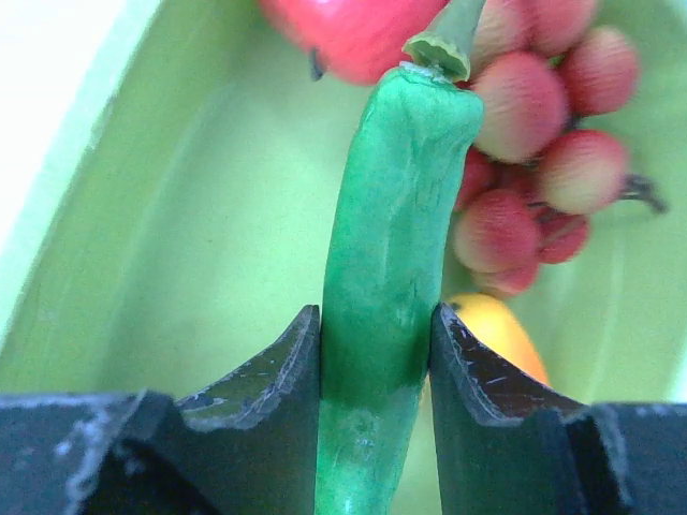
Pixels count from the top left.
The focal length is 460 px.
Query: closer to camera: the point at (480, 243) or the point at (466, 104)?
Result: The point at (466, 104).
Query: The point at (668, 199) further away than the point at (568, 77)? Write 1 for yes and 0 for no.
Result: 1
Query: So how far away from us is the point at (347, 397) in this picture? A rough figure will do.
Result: 5 in.
